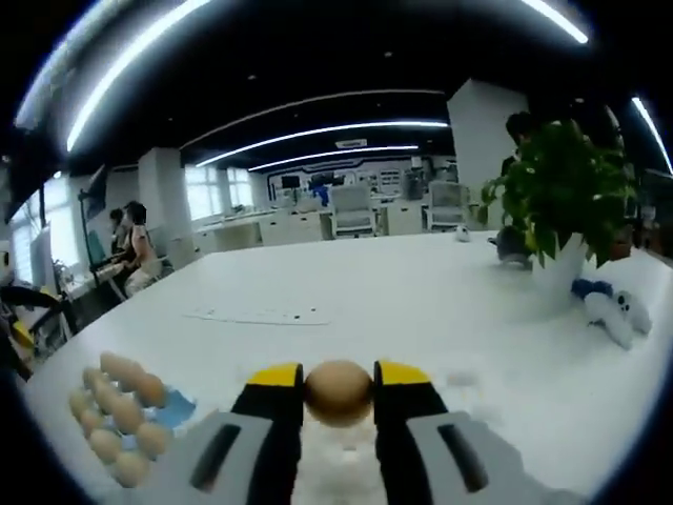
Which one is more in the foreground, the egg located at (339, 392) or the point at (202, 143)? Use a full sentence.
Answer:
When the egg located at (339, 392) and the point at (202, 143) are compared by distance to the camera, the closer is the egg located at (339, 392).
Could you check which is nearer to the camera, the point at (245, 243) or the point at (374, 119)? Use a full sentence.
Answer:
Of the point at (245, 243) and the point at (374, 119), the lower depth value goes to the point at (245, 243).
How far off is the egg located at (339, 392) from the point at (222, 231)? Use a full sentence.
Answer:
The vector from the point at (222, 231) to the egg located at (339, 392) has a length of 3.33 m.
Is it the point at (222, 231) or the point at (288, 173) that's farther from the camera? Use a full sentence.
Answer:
Of the two, the point at (222, 231) and the point at (288, 173), the farther is the point at (288, 173).
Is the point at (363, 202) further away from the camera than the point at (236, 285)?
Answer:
yes
